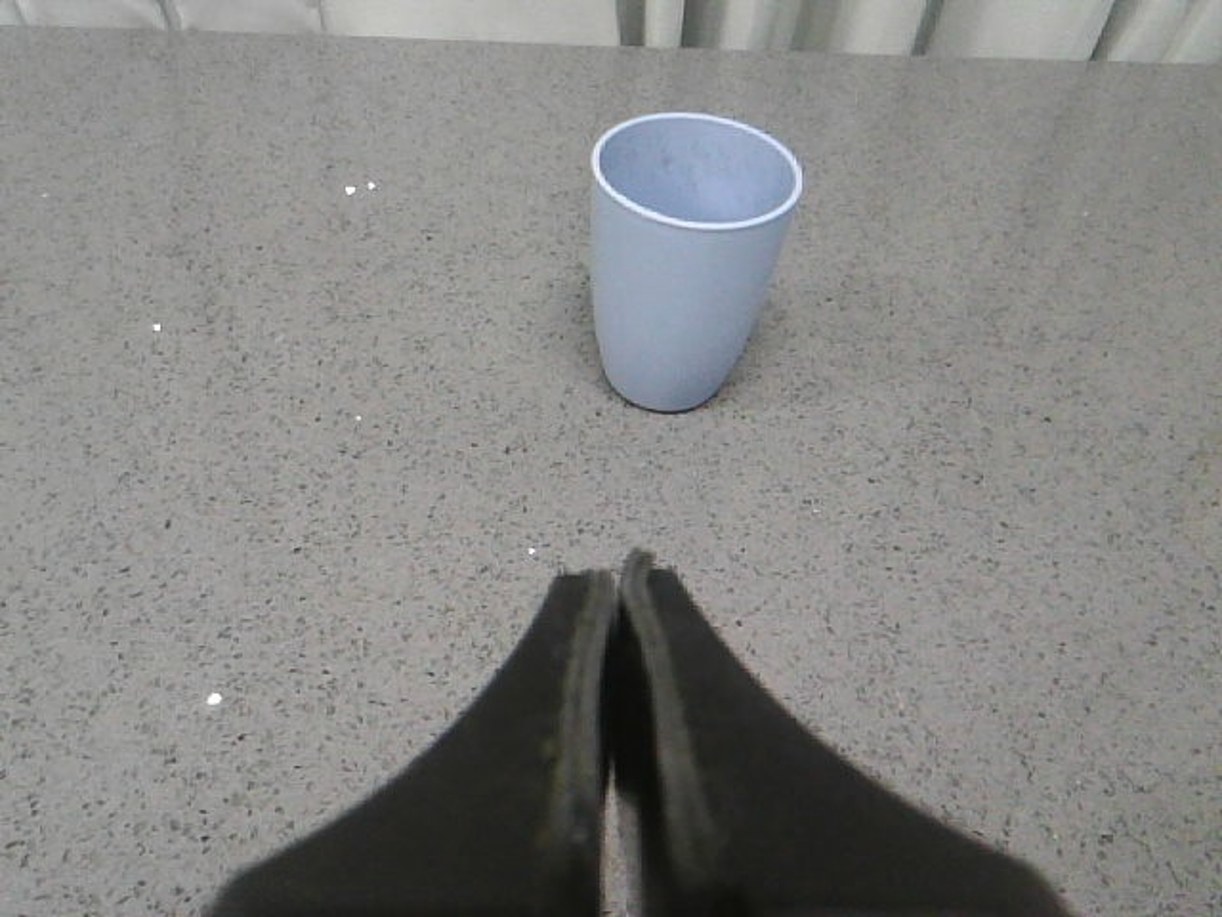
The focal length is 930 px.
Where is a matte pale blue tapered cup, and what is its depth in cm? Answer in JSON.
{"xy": [697, 191], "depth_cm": 39.2}
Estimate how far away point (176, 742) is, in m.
0.288
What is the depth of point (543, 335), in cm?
43.4
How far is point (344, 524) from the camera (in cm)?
35.0
